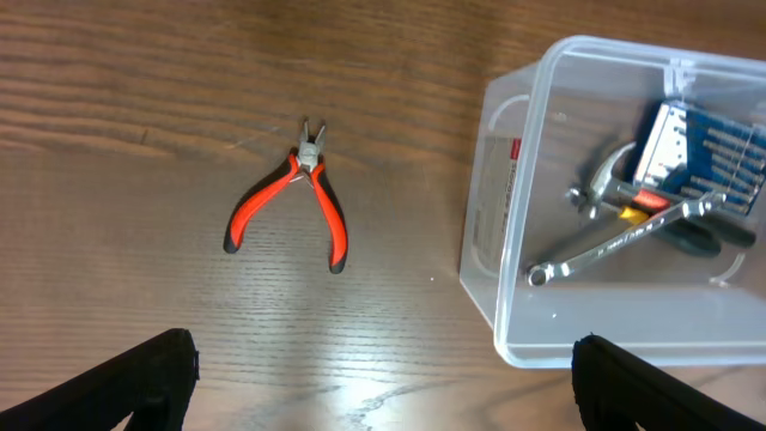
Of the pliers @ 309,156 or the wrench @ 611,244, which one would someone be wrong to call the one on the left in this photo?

the wrench

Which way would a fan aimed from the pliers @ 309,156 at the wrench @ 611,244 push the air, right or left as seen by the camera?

right

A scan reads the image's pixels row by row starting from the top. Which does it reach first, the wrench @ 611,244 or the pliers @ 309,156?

the pliers

